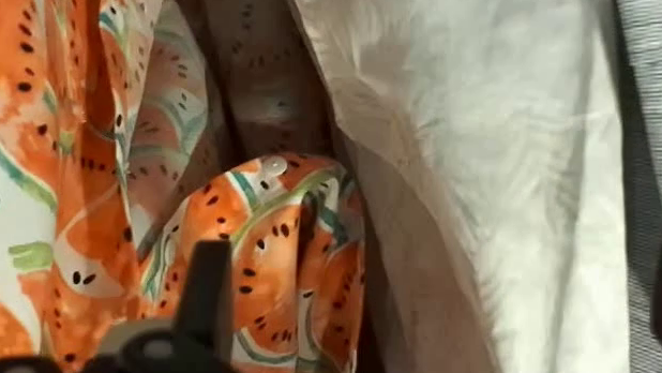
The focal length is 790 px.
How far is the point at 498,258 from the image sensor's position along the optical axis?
275 mm

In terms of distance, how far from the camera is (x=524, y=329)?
10.70 inches

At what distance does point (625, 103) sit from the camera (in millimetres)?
286

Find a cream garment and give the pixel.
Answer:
(525, 108)

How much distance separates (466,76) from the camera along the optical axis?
28.6cm

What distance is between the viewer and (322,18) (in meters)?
0.322
